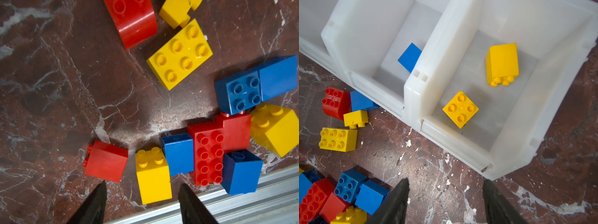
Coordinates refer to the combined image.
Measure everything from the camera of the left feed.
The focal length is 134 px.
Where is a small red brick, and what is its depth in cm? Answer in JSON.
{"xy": [106, 161], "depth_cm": 14.0}
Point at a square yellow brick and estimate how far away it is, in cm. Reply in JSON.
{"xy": [152, 175], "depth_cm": 13.0}
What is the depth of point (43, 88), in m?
0.13
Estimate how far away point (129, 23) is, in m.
0.10
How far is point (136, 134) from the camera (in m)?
0.15
